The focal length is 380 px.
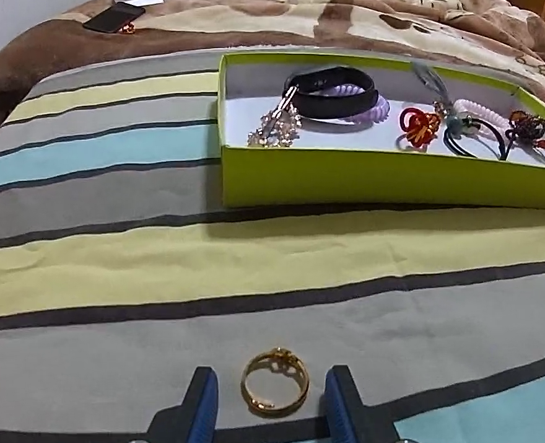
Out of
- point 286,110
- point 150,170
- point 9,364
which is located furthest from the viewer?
point 286,110

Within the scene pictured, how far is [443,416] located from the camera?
4.37 inches

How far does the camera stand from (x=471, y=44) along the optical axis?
77.8 centimetres

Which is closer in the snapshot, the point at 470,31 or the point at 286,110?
the point at 286,110

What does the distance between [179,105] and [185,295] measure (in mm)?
177

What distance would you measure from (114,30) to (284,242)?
711 millimetres

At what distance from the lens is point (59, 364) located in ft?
0.39

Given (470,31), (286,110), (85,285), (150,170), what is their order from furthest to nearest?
(470,31)
(286,110)
(150,170)
(85,285)

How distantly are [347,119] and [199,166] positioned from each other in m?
0.11

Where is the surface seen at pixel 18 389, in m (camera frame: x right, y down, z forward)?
(-0.096, 0.059, 0.109)

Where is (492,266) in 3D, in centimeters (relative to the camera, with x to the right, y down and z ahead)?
(10.8, 1.9, 16.4)

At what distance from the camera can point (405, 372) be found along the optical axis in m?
0.12

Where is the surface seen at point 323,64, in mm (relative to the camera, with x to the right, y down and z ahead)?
(40, -127, 285)

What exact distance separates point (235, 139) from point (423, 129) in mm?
118

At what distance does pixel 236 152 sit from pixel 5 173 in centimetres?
17.0

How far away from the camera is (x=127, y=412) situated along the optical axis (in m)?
0.11

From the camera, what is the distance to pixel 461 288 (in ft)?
0.50

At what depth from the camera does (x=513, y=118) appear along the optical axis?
0.876 feet

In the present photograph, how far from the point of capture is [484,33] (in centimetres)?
88.5

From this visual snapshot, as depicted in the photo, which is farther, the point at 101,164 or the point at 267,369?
the point at 101,164

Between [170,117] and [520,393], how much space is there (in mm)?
262

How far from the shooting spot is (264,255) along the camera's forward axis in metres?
0.16

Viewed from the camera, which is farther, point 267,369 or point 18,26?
point 18,26
